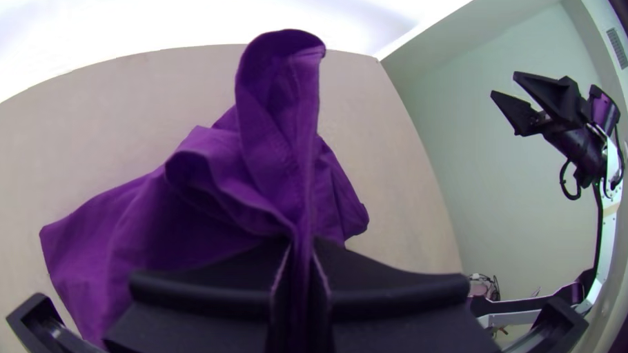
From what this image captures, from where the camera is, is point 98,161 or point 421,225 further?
point 421,225

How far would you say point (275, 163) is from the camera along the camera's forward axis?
0.359 ft

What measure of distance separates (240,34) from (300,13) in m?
0.142

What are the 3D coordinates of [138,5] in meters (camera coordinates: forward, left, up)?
(0.205, 0.249, 0.254)

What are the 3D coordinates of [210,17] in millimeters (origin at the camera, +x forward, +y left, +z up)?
(324, 179, 284)

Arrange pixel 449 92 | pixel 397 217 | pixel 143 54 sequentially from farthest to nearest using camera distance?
1. pixel 449 92
2. pixel 397 217
3. pixel 143 54

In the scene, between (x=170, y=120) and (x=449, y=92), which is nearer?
(x=170, y=120)

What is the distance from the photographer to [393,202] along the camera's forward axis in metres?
0.455

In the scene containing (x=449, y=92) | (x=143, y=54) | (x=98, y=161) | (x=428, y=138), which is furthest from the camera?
(x=428, y=138)

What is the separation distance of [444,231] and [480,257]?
1338mm

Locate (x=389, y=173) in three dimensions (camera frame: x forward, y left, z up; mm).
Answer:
(474, -156, 6)

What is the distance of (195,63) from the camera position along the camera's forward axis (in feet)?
0.916

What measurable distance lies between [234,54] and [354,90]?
265mm

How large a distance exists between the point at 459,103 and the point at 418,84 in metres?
0.343

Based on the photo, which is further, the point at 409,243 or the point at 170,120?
the point at 409,243

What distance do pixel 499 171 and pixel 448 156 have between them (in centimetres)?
42.4

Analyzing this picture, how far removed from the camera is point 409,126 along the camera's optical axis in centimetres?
60.4

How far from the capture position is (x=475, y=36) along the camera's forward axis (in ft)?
3.358

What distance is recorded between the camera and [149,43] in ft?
0.945

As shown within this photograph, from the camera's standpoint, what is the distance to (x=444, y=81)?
143.5cm

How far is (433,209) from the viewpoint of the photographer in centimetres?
56.4

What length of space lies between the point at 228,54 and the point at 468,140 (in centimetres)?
167.3

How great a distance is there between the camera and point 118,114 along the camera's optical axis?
0.654 feet
